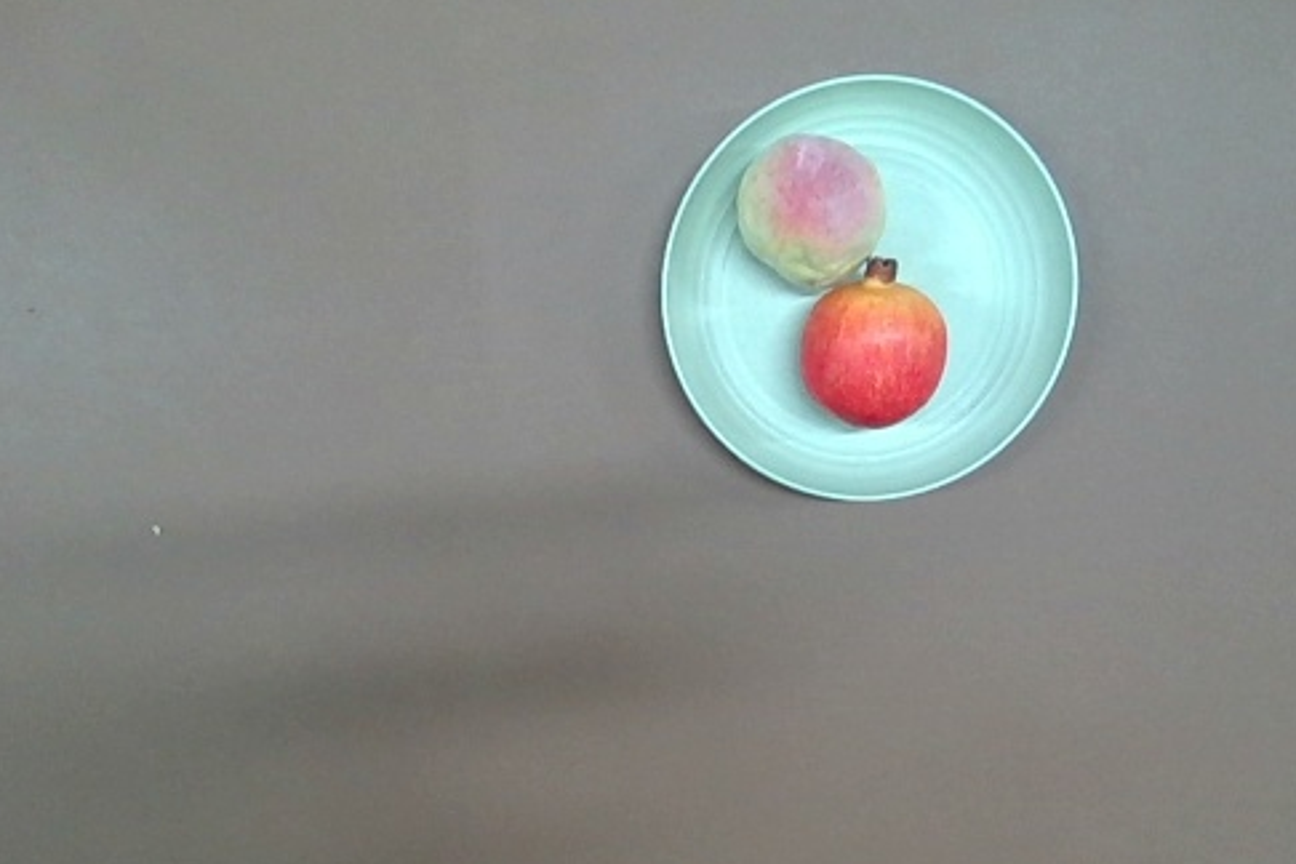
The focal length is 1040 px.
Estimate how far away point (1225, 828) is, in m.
0.64
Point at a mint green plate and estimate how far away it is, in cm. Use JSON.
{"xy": [977, 236], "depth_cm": 56.8}
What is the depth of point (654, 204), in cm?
57.0
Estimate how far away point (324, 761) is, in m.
0.64
